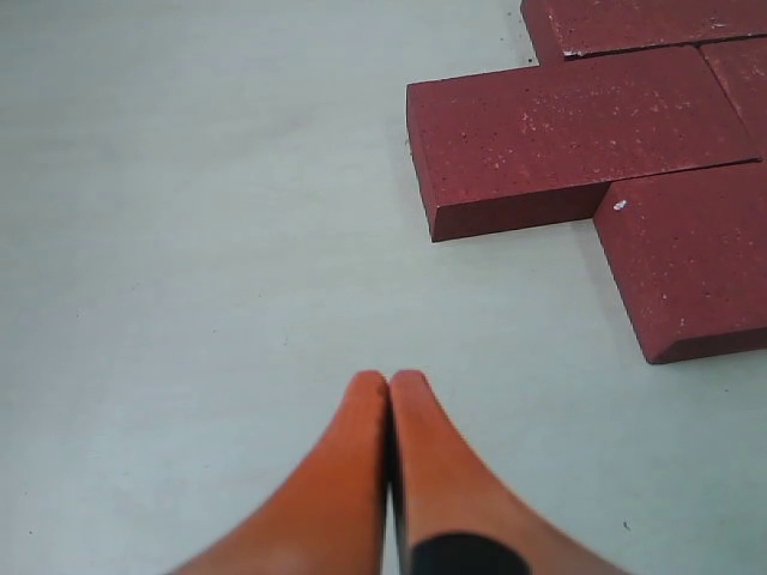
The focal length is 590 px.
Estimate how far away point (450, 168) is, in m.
0.423
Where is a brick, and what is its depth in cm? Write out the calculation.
Position in the image: (520, 149)
Edge pixels: (570, 64), (593, 214)
Size in the image = sqrt((593 - 570)^2 + (214 - 64)^2) = 152 px
Physical size: about 12.1 cm
Depth = focal length * physical size / size in the image = 590 * 12.1 / 152 = 47.0 cm
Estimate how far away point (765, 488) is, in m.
0.363
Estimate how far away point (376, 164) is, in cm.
48.6
